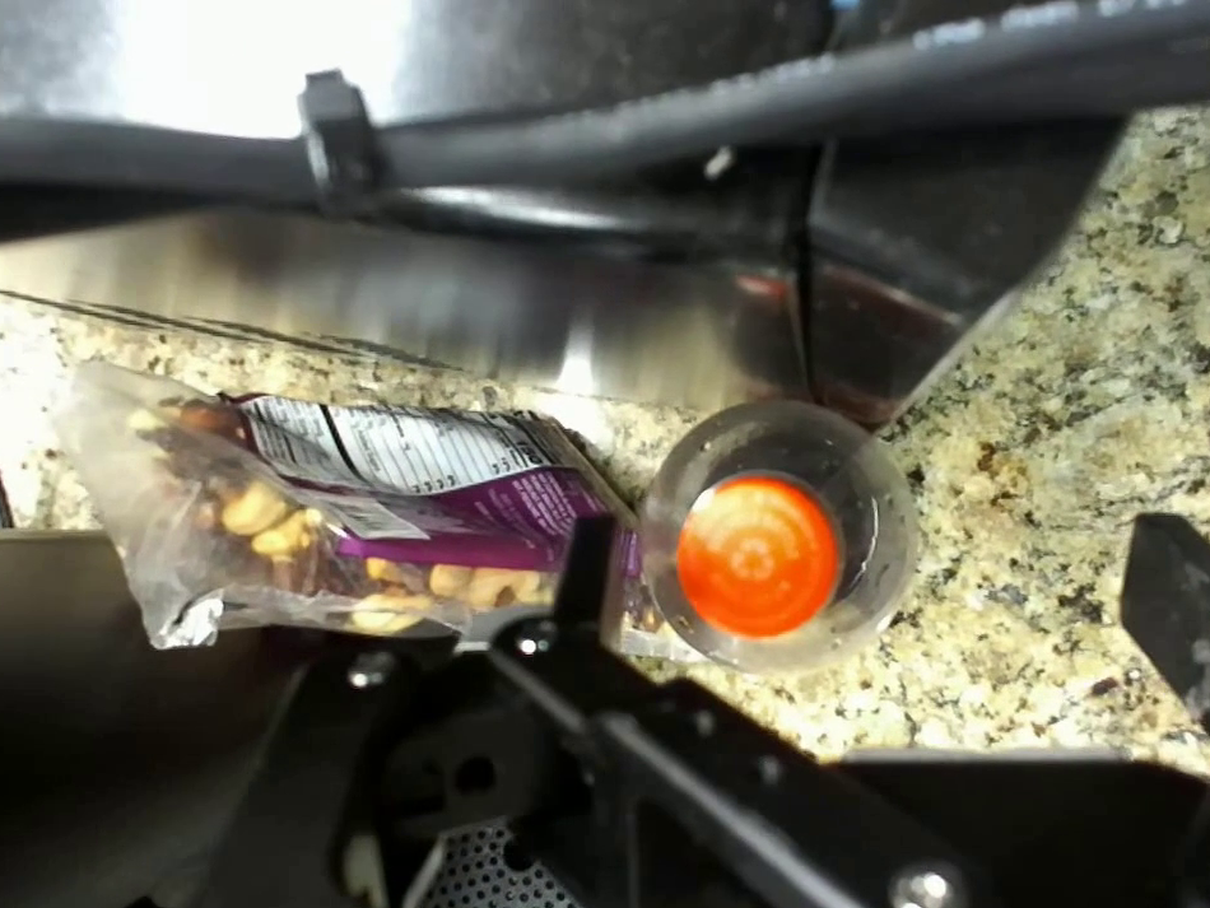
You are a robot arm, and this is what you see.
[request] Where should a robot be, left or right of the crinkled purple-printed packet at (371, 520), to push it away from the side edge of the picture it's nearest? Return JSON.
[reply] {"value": "left"}
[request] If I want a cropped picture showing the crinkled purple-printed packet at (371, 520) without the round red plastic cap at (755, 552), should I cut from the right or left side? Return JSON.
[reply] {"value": "right"}
